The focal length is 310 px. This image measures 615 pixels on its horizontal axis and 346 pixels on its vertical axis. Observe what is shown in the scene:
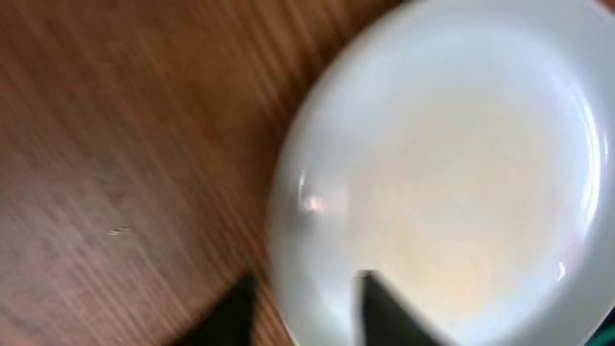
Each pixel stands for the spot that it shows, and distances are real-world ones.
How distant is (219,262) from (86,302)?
53 mm

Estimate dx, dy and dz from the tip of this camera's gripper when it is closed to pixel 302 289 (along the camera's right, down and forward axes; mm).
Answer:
(-2, 17, 42)

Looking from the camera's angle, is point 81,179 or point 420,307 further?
point 420,307

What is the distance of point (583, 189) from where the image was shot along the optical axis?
15.7 cm

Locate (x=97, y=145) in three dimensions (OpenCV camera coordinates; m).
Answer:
(-0.075, -0.010, 0.110)

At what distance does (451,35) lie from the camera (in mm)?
122

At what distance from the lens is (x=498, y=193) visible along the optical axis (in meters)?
0.151

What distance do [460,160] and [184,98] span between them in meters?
0.119

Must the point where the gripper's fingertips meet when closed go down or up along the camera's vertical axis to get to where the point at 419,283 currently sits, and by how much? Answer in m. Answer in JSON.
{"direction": "down", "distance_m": 0.020}

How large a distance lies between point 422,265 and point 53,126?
162 mm

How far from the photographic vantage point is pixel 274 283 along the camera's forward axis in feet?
0.448

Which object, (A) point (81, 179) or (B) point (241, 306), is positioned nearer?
(B) point (241, 306)

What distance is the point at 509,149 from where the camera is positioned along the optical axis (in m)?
0.146

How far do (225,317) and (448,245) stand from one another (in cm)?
12.4

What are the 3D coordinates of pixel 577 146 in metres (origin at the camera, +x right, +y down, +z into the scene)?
(0.130, -0.013, 0.149)

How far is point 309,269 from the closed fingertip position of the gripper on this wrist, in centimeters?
4.2

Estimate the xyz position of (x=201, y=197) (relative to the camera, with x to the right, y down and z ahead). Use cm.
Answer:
(-4.2, 0.9, 12.2)

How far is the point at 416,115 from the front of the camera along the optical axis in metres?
0.131

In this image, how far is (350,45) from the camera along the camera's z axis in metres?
0.121

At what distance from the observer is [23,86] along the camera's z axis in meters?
0.102

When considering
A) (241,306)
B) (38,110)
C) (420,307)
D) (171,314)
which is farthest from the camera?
(420,307)

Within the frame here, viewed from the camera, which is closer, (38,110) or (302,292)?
(38,110)

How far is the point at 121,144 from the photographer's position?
112mm

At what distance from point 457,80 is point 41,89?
6.07 inches

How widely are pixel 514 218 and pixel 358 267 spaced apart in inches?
3.35

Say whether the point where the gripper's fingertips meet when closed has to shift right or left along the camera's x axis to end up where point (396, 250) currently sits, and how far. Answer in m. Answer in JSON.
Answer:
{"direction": "right", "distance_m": 0.042}

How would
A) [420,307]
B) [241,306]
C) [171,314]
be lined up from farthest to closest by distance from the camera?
[420,307] > [171,314] > [241,306]
